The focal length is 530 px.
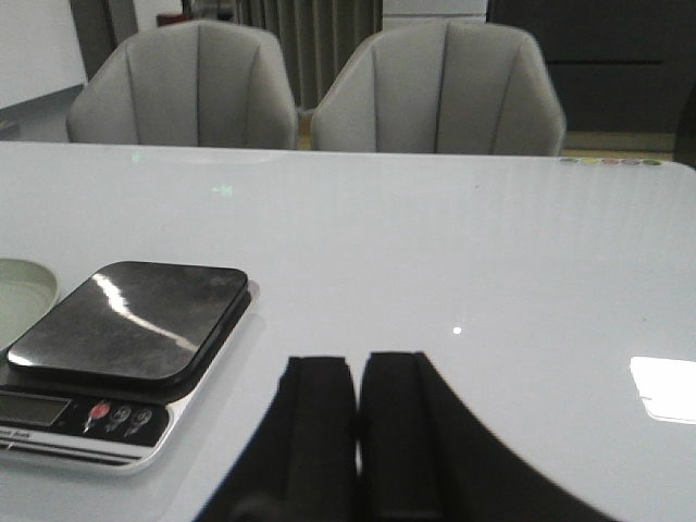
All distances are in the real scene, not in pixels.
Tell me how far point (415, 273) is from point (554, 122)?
1.931 feet

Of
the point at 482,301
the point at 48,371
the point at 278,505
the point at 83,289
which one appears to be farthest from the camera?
the point at 482,301

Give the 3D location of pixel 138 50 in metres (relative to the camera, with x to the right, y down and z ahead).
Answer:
(-0.451, -0.433, 1.182)

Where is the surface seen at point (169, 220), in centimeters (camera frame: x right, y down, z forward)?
(-21.5, -3.4, 65.9)

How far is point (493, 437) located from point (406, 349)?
34.2 centimetres

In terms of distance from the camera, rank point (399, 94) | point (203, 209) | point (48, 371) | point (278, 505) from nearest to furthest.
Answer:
point (278, 505) → point (48, 371) → point (203, 209) → point (399, 94)

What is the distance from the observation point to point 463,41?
109.8 cm

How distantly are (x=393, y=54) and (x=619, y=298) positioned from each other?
79.8 centimetres

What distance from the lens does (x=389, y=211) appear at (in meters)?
0.66

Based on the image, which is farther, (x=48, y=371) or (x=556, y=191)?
(x=556, y=191)

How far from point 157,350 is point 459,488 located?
32.7cm

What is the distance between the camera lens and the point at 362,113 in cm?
112.4

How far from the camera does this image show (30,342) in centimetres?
38.2

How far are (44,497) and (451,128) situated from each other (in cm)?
99.2

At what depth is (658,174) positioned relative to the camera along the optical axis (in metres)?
0.75

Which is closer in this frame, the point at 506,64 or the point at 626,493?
the point at 626,493

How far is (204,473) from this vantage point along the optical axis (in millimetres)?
321

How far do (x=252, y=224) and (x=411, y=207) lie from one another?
0.653 ft

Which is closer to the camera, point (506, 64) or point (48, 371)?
point (48, 371)

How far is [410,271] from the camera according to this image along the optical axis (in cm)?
53.2

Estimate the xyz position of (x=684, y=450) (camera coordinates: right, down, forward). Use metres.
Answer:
(0.209, 0.124, 0.331)

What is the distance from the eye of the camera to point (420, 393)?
0.342 feet

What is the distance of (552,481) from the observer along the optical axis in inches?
12.40
